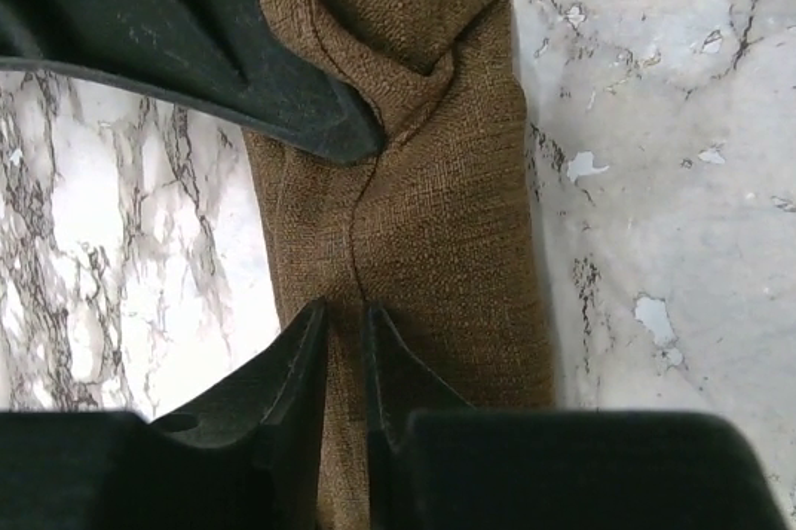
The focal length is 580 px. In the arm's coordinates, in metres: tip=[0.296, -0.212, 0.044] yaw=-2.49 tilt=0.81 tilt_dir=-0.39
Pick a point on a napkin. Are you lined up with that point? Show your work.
Napkin: pixel (440, 175)
Going straight down, the gripper lands at: (357, 307)
Gap right in the image: about 0.022 m
Gap up in the image: about 0.036 m
Image right, in the arm's axes = (cos(yaw), sin(yaw)) = (cos(-2.49), sin(-2.49)) = (-0.795, -0.606)
Image up, in the arm's axes = (-sin(yaw), cos(yaw)) = (0.606, -0.795)
Move = gap right * image right + gap up * image up = 0.022 * (-0.795, -0.606) + 0.036 * (0.606, -0.795) = (0.004, -0.042) m
Target = tip + move = (0.296, -0.212) + (0.004, -0.042) = (0.300, -0.254) m
Length of the move = sqrt(0.004^2 + (-0.042)^2) = 0.042 m
Lined up (within 0.02 m)? 0.042 >= 0.02, so no
